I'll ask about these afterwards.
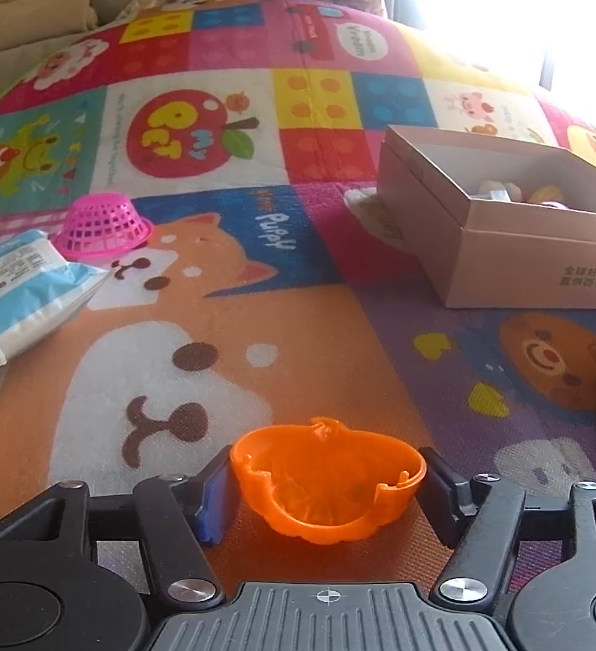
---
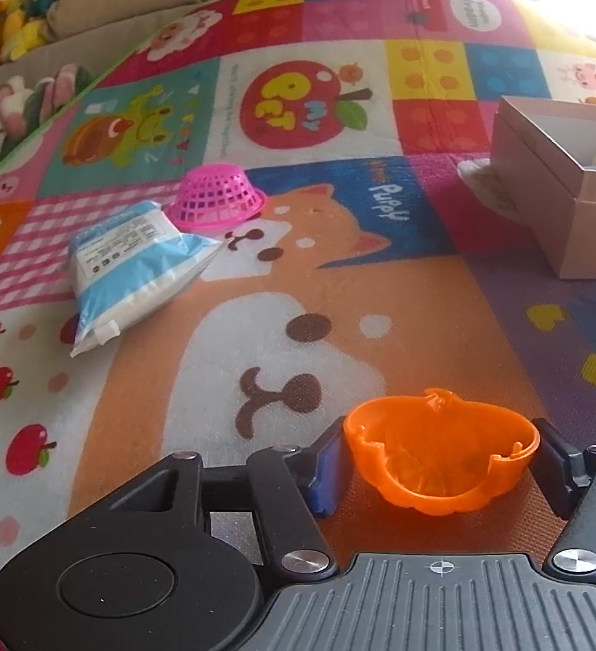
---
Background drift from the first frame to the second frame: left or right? right
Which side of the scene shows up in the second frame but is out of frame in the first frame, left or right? left
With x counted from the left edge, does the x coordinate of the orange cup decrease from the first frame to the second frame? no
